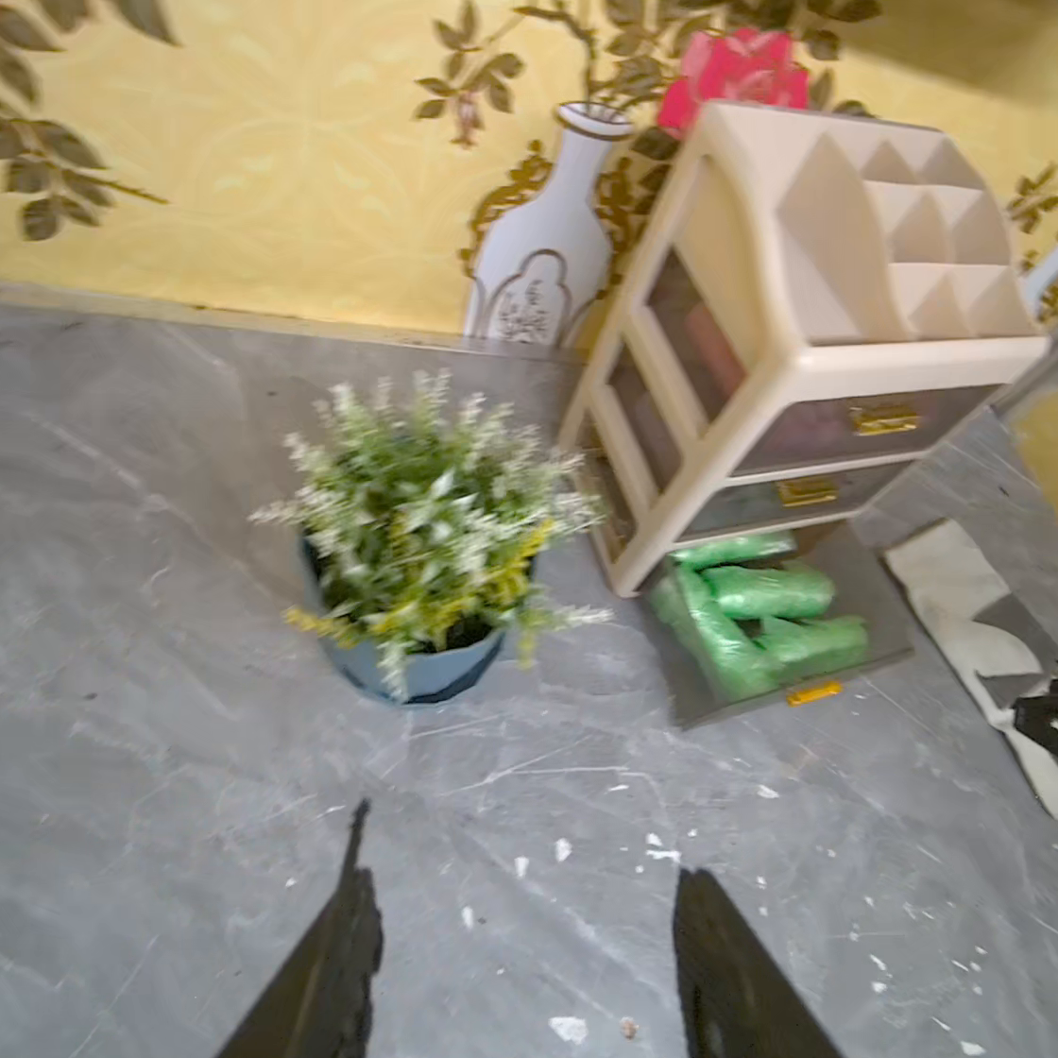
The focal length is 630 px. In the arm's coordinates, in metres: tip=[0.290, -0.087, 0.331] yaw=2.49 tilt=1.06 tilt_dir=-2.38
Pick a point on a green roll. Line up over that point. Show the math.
Green roll: pixel (756, 593)
Where the gripper would land: (368, 957)
Offset right in the picture ≈ 0.266 m
Offset up in the picture ≈ 0.227 m
Picture right, in the arm's axes = (cos(yaw), sin(yaw)) = (cos(2.49), sin(2.49)) = (-0.795, 0.606)
Picture up, in the arm's axes = (-sin(yaw), cos(yaw)) = (-0.606, -0.795)
Move = offset right * picture right + offset up * picture up = 0.266 * (-0.795, 0.606) + 0.227 * (-0.606, -0.795) = (-0.349, -0.019) m
New position = tip + move = (0.290, -0.087) + (-0.349, -0.019) = (-0.059, -0.106) m
Distance to move = sqrt((-0.349)^2 + (-0.019)^2) = 0.350 m
Lined up to begin with (within 0.02 m)? 0.350 >= 0.02, so no
